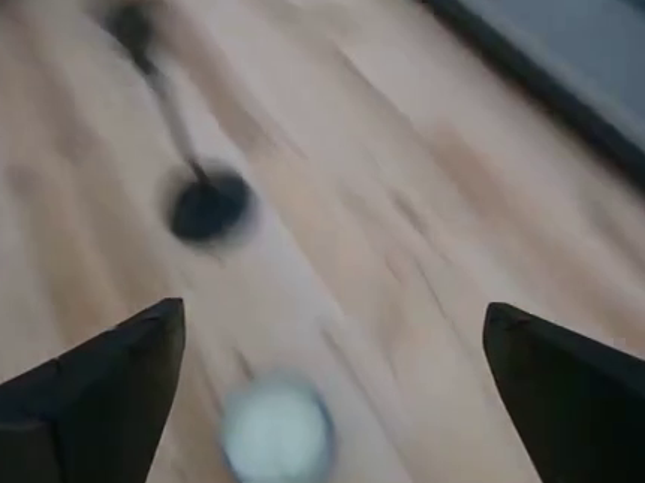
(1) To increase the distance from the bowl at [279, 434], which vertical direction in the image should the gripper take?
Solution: up
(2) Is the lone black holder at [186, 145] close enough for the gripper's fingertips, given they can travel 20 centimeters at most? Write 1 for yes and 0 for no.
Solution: 0
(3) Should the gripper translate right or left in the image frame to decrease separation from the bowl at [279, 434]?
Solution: left
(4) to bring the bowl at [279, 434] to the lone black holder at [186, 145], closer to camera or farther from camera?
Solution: farther
